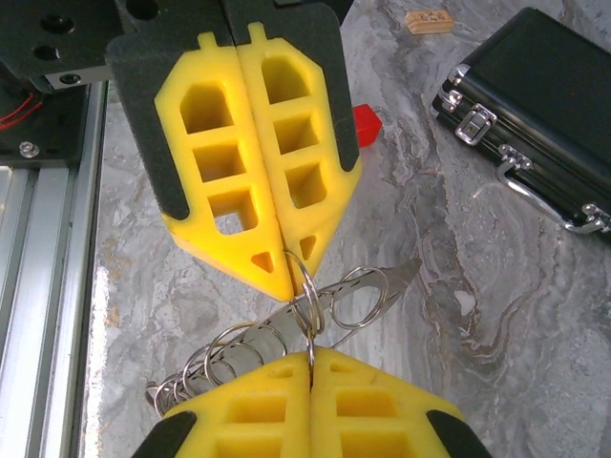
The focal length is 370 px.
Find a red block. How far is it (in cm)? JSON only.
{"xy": [366, 122], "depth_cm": 35.4}
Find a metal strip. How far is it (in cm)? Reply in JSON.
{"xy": [387, 279], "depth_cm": 30.7}
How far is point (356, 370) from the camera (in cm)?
7.9
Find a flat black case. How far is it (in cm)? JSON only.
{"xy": [535, 105], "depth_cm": 35.2}
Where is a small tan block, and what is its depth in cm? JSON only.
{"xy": [427, 19], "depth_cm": 48.6}
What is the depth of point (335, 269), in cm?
30.9
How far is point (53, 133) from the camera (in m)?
0.314
